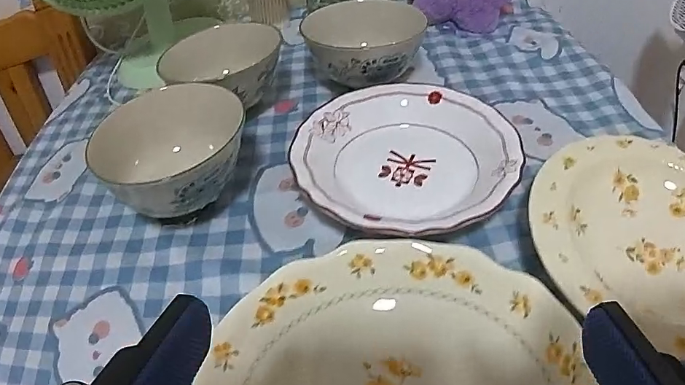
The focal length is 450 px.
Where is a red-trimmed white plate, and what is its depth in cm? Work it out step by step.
Position in the image: (398, 159)
Endpoints: (290, 159), (522, 159)
Size in the image = 522 - 290 = 232 px
True size: about 17.4 cm
Depth = focal length * true size / size in the image = 450 * 17.4 / 232 = 33.7 cm
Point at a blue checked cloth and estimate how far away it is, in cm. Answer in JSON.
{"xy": [63, 281], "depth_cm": 27.6}
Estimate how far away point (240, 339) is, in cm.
22.4
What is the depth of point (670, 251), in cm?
28.8
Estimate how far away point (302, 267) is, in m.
0.254
